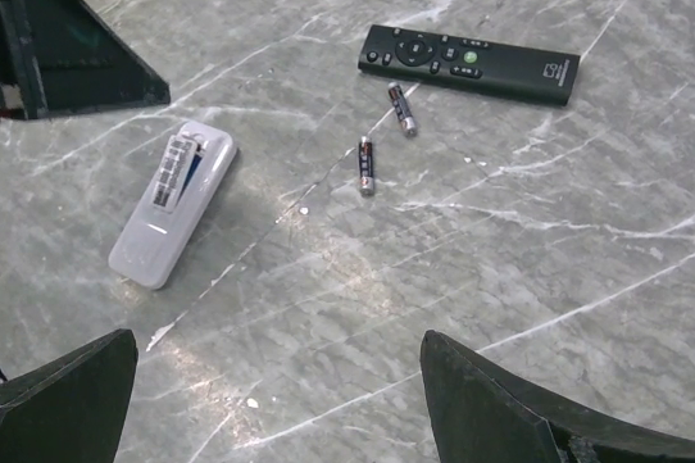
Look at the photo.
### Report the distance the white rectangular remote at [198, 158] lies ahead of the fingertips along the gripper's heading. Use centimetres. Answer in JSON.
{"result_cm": 23.2}

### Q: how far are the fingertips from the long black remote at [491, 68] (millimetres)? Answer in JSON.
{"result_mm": 304}

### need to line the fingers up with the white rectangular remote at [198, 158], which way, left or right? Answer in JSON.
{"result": "left"}

